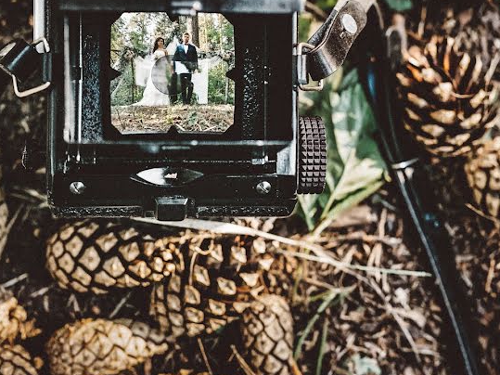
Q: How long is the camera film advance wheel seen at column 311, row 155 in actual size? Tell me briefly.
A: Approximately 3.2 centimeters.
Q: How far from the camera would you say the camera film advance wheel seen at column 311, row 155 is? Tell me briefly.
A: 41.3 centimeters from the camera.
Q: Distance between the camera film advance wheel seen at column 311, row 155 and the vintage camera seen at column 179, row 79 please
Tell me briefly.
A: Just about 6.7 centimeters.
